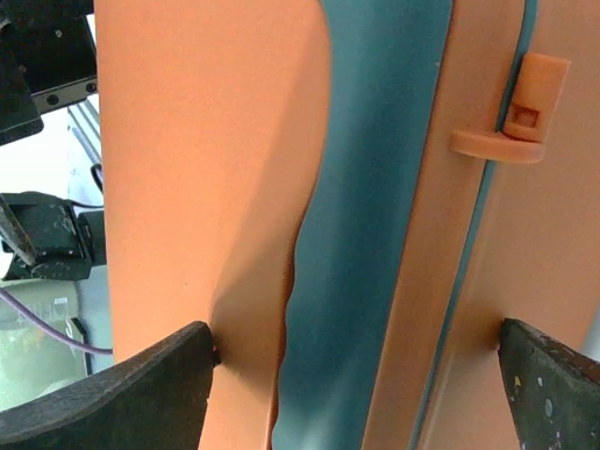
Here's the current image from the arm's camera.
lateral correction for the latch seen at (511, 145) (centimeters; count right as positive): +3.2
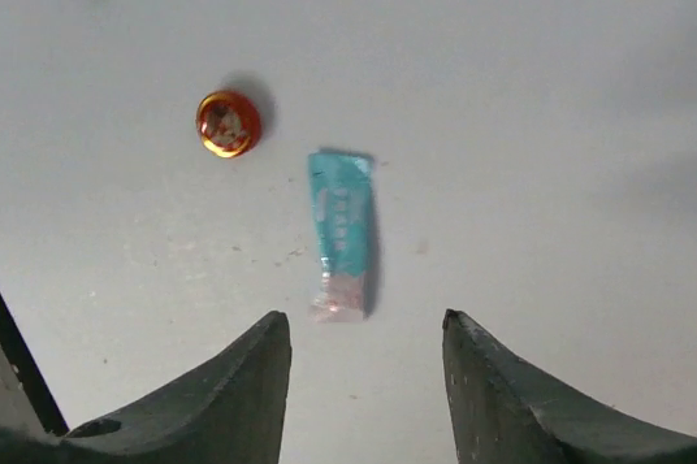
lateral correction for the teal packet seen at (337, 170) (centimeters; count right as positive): -1.1
